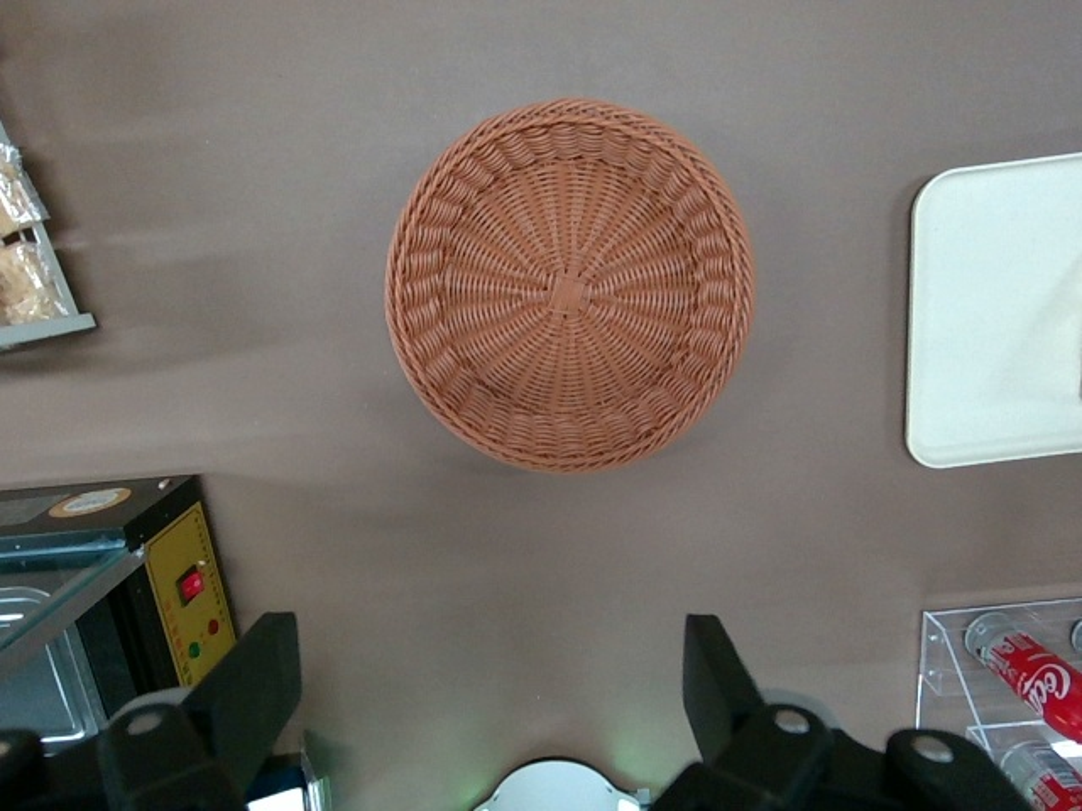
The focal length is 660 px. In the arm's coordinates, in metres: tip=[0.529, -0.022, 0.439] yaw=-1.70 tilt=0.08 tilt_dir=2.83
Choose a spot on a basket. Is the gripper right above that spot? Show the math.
Basket: pixel (570, 284)
Where the gripper would land: (535, 356)
Offset right in the picture ≈ 0.031 m
Offset up in the picture ≈ 0.062 m
Picture right, in the arm's axes = (cos(yaw), sin(yaw)) = (cos(-1.70), sin(-1.70)) = (-0.129, -0.992)
Picture up, in the arm's axes = (-sin(yaw), cos(yaw)) = (0.992, -0.129)
Move = offset right × picture right + offset up × picture up = 0.031 × (-0.129, -0.992) + 0.062 × (0.992, -0.129) = (0.058, -0.039) m
Goal = tip + move = (0.529, -0.022) + (0.058, -0.039) = (0.587, -0.061) m
Distance to move = √(0.058² + (-0.039)²) = 0.070 m
Lined up (within 0.02 m)? 0.070 ≥ 0.02, so no
